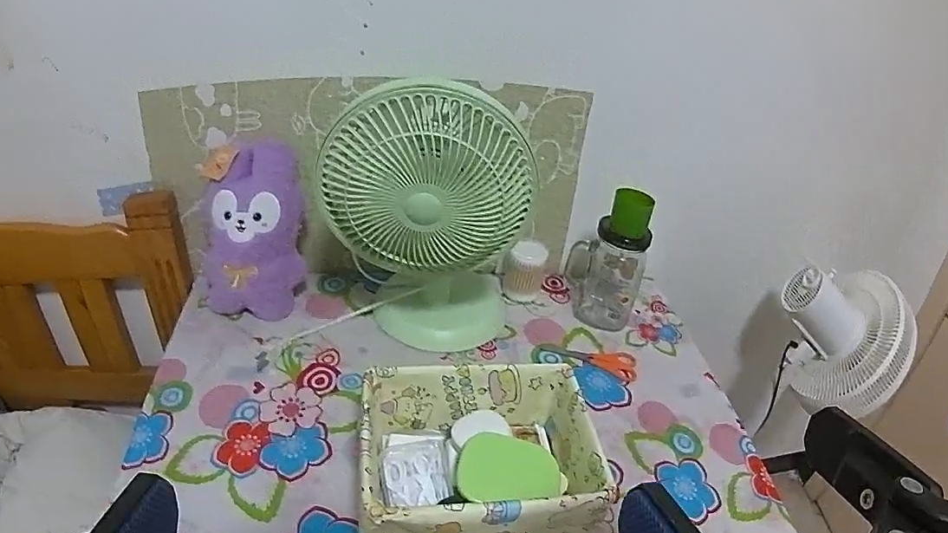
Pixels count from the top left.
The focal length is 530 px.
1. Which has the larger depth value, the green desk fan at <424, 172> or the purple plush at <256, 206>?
My answer is the purple plush.
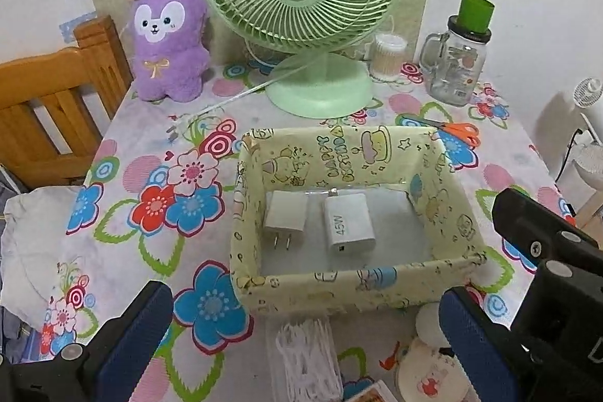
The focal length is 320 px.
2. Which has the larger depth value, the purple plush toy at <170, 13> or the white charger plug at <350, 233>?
My answer is the purple plush toy.
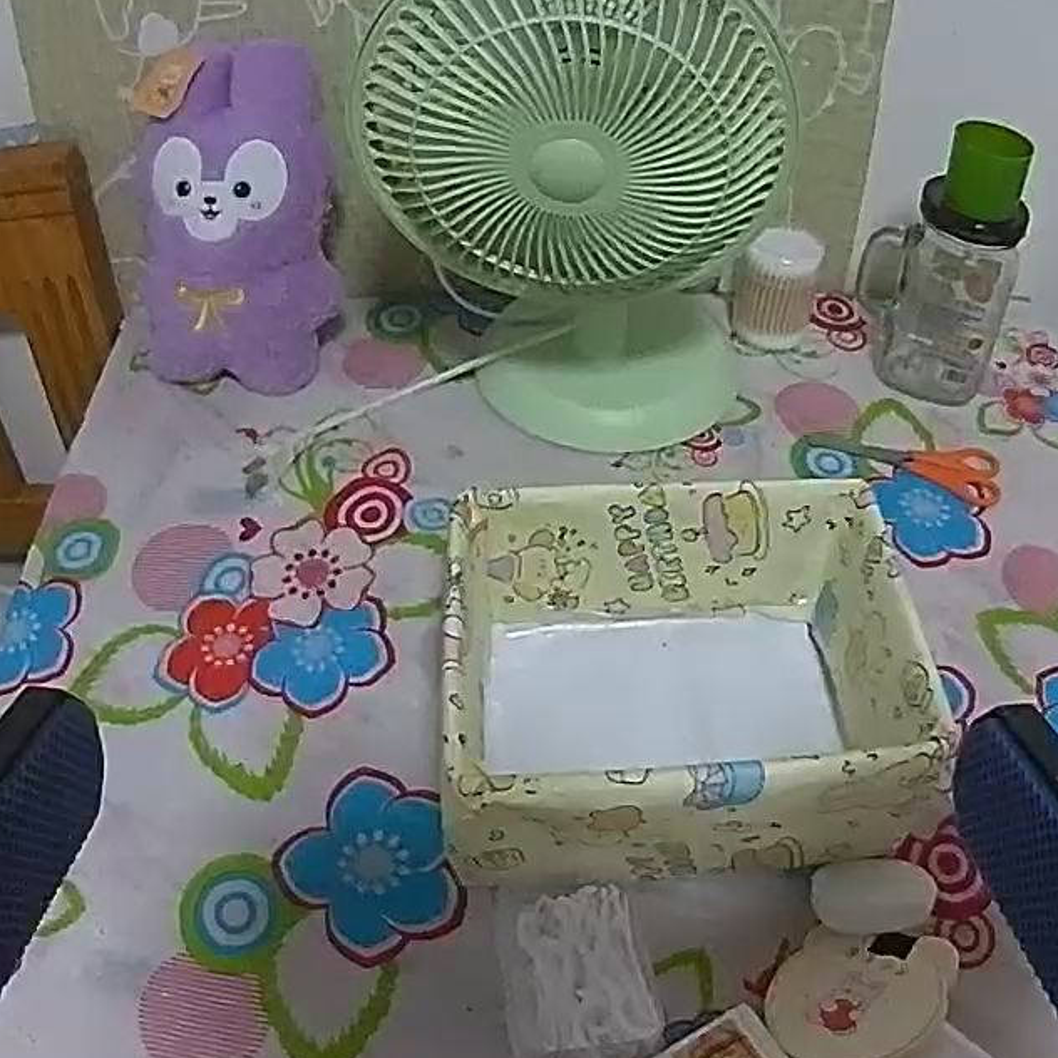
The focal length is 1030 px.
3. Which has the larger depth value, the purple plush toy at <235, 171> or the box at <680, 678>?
My answer is the purple plush toy.
